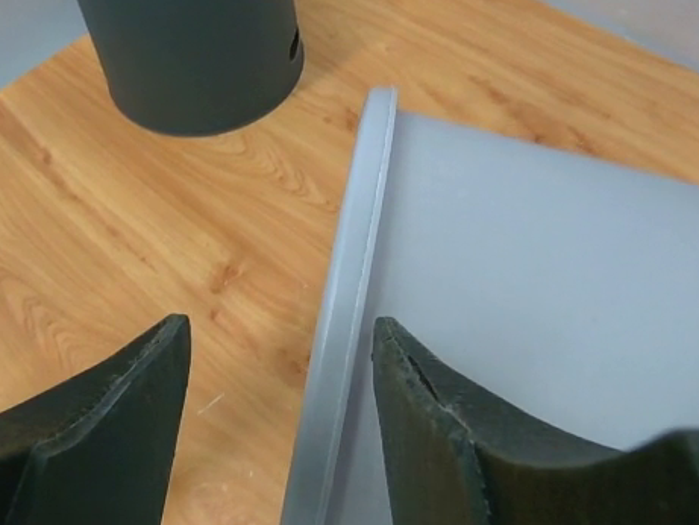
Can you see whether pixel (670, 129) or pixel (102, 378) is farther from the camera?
pixel (670, 129)
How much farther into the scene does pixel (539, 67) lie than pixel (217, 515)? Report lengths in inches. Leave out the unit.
7
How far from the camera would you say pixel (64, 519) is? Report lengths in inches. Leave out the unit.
3
